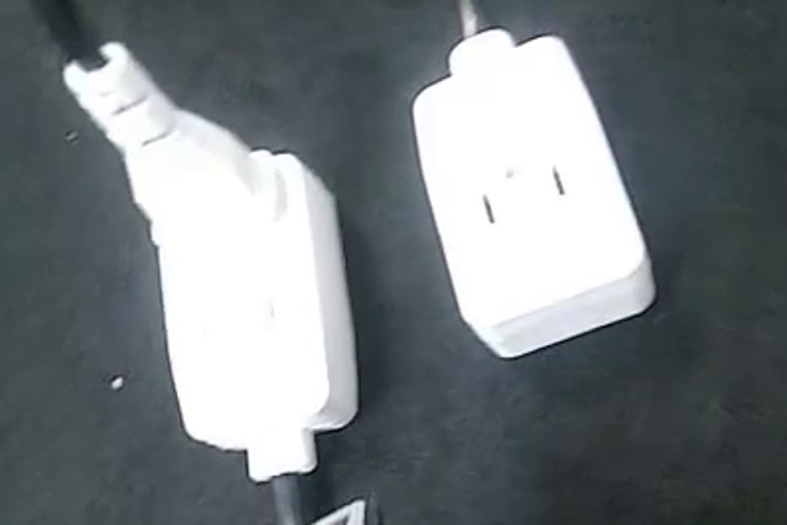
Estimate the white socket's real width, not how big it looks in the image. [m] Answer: The width across the white socket works out to 0.031 metres.
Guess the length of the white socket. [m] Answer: In real life, the white socket is about 0.056 metres long.
